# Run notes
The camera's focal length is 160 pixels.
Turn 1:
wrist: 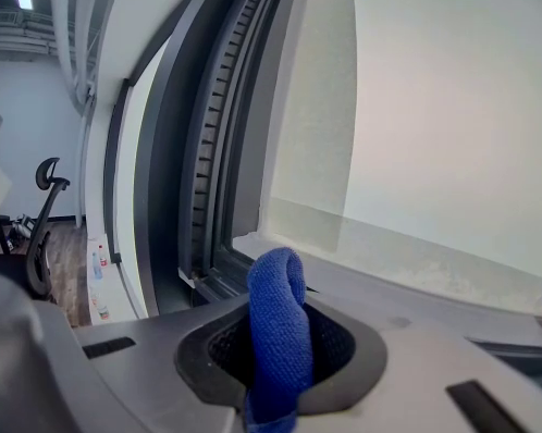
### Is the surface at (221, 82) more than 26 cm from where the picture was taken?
Nope

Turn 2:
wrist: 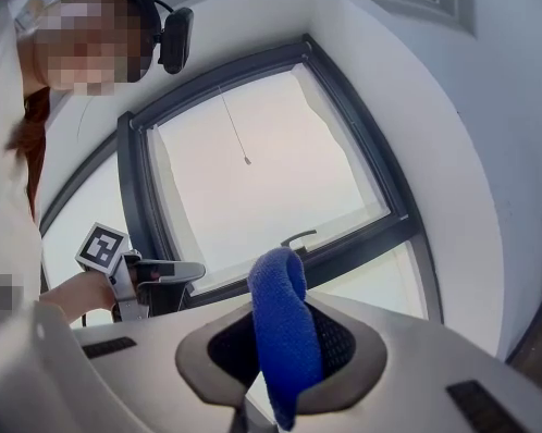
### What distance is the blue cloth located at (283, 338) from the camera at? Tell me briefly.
About 5.9 cm.

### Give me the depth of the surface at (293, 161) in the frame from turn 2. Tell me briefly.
Estimated at 56.2 cm.

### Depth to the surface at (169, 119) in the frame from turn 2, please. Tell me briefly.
Around 61.1 cm.

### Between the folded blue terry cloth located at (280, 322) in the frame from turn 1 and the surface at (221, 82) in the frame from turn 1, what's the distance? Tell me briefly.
About 17.8 cm.

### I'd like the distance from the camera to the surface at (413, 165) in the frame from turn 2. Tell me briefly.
About 37.3 cm from the camera.

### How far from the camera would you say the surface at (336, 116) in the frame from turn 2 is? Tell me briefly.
It's roughly 53.1 cm from the lens.

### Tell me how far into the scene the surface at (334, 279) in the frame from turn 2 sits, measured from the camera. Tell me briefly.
The camera is 50.7 cm from the surface at (334, 279) in the frame from turn 2.

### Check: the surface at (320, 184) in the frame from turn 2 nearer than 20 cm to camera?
Nope

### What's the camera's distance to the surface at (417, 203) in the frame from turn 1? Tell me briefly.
Roughly 10.4 cm from the viewpoint.

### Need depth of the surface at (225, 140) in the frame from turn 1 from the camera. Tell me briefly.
I'd estimate 13.8 cm.

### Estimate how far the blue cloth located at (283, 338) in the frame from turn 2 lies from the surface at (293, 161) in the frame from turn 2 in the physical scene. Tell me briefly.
Best guess: 56.5 cm.

